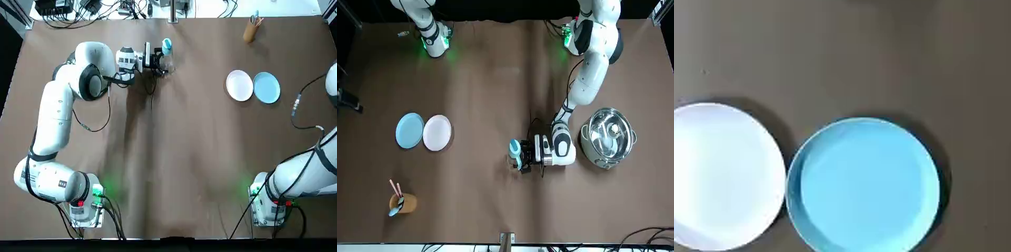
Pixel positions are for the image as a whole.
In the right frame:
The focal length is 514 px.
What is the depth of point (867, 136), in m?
0.61
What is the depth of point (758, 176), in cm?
62.5
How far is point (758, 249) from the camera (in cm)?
64.6
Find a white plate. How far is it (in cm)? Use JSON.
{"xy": [711, 177], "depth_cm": 62.9}
